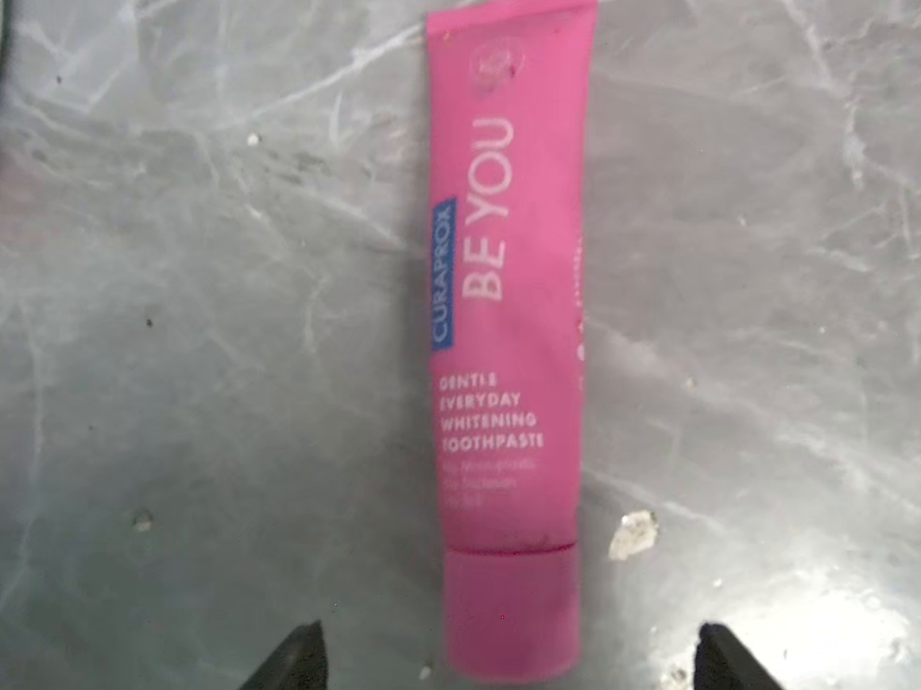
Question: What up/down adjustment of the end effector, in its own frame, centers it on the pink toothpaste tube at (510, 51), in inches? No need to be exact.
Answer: Up: 4 in

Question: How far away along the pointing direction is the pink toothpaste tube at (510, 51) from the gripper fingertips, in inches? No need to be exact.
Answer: Approximately 3 in

